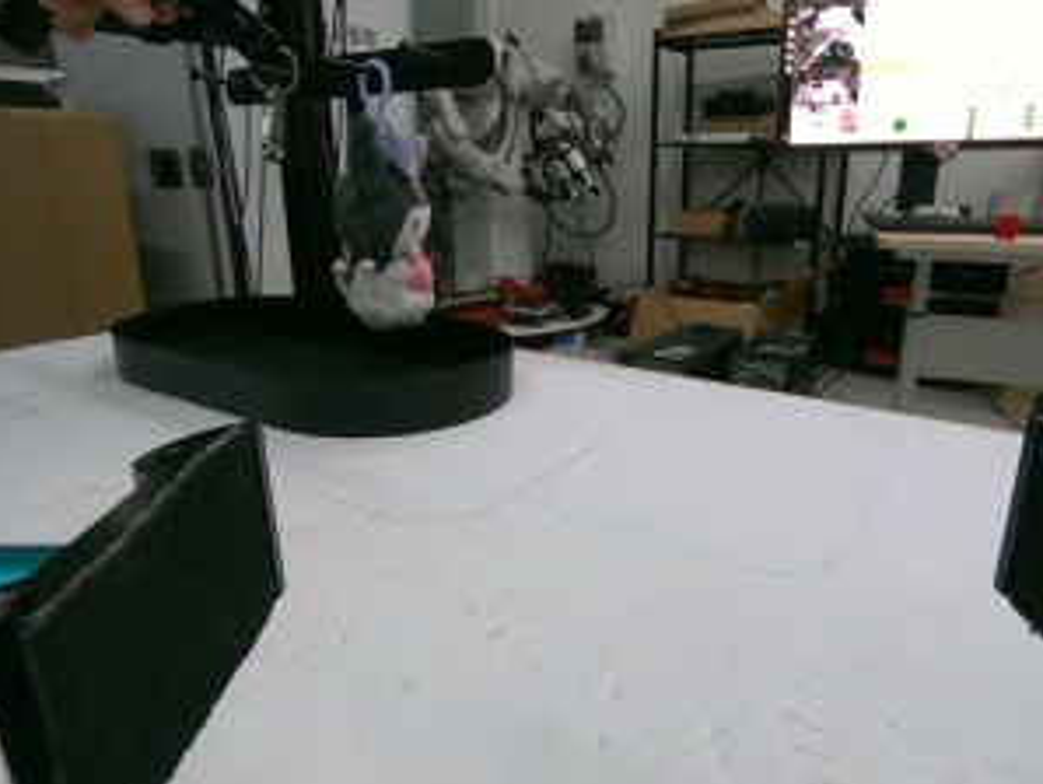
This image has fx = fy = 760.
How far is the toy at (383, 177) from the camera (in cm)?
45.4
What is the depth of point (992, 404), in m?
2.46
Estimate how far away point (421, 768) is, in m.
0.18
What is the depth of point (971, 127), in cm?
150.6
